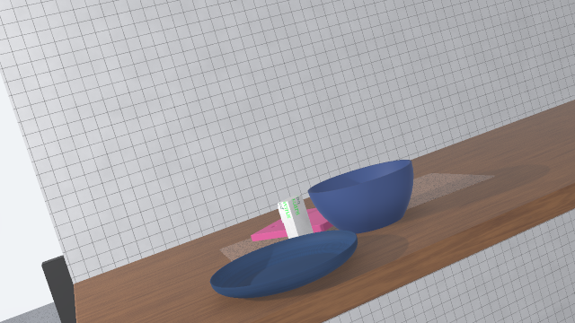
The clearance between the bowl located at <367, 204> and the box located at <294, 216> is 0.013 m.
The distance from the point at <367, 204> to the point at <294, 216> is 0.122 m.
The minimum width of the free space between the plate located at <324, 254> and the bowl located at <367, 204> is 0.034 m.
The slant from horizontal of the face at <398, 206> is 58°.
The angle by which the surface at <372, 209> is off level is 64°.
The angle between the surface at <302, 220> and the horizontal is 90°.
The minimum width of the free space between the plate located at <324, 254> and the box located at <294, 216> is 0.054 m.
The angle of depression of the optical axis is 5°.
